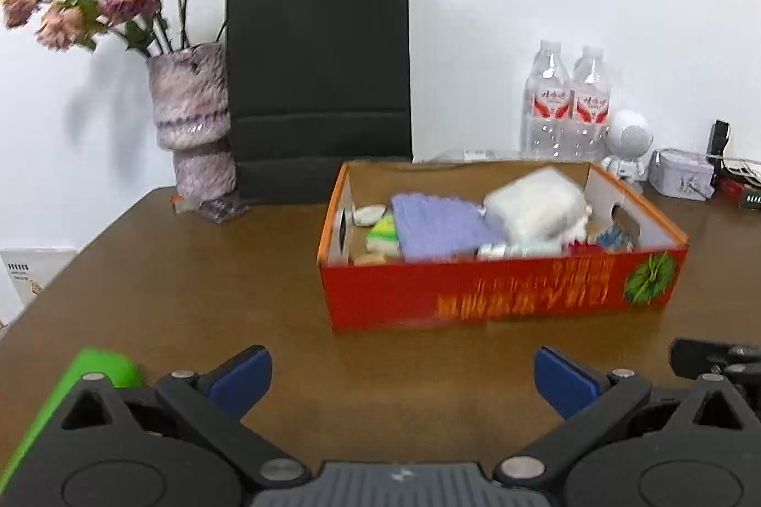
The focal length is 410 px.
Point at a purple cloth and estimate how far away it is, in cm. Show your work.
Pixel: (434, 228)
Opposite edges: (396, 228), (485, 221)
Size in pixels = √((485 − 396)² + (228 − 221)²) = 89 px
Physical size ≈ 9.2 cm
Depth = focal length × physical size ÷ size in pixels = 410 × 9.2 ÷ 89 = 42.4 cm
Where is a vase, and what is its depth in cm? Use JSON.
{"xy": [186, 82], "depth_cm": 47.4}
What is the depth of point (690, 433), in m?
0.06
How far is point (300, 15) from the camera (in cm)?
44.7
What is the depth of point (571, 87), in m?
0.54
